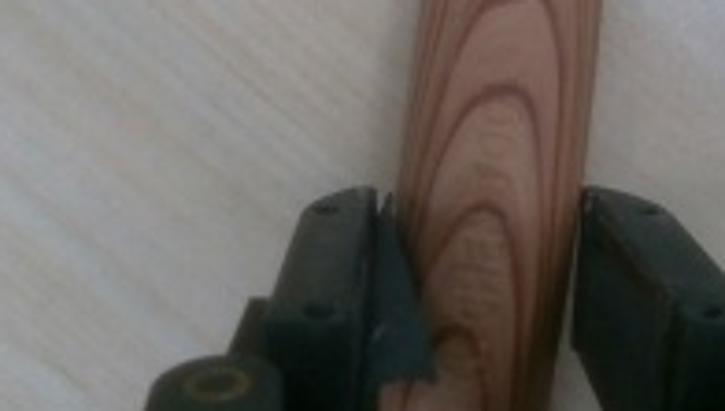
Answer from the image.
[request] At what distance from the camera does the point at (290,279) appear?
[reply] Approximately 8.0 centimeters.
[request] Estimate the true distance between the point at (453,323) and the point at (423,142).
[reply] Somewhere around 2.1 centimeters.
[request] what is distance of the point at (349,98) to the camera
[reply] It's about 11.8 centimeters away.
